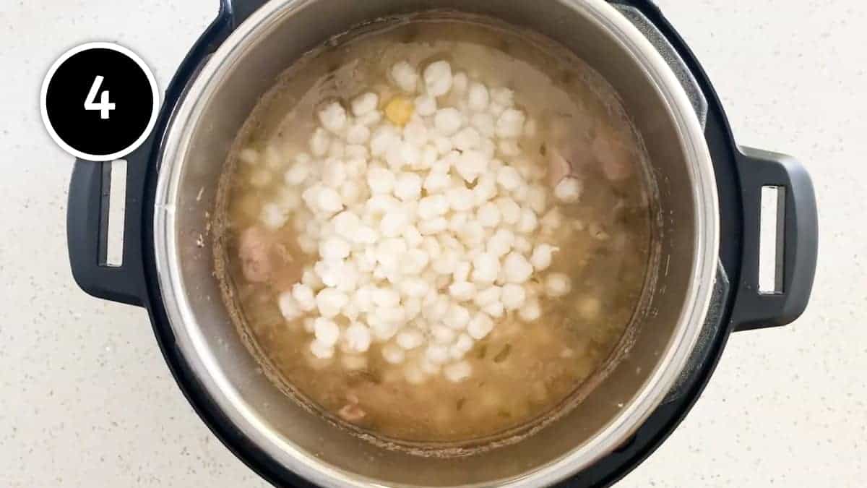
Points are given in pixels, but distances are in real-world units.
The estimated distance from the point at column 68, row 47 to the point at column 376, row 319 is 21.6 cm.
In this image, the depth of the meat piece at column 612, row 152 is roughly 63.2 cm.
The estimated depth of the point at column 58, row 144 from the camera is 65.7 cm.
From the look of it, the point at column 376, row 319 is 63.0 cm from the camera.
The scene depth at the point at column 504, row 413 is 63.1 cm.
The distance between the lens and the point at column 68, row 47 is 66.2 cm.
